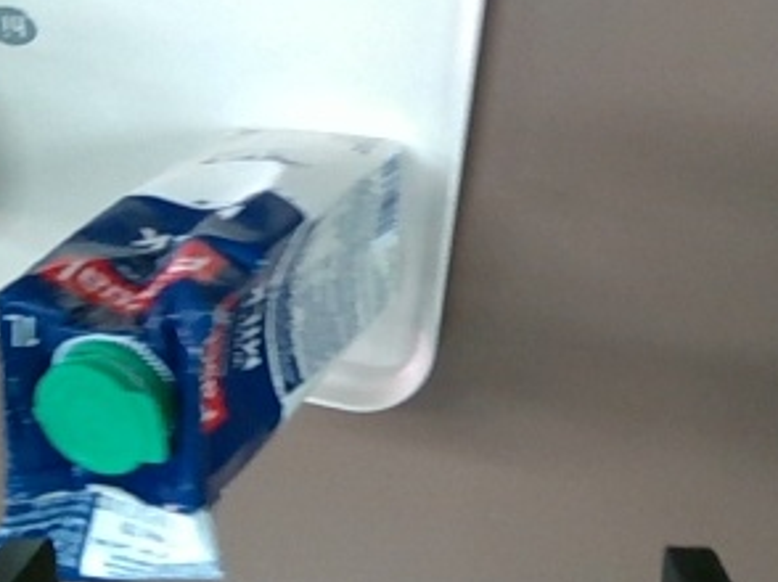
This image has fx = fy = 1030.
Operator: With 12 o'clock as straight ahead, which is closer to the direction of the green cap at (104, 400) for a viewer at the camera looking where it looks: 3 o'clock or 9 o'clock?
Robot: 9 o'clock
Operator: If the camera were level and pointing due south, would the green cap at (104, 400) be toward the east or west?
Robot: east
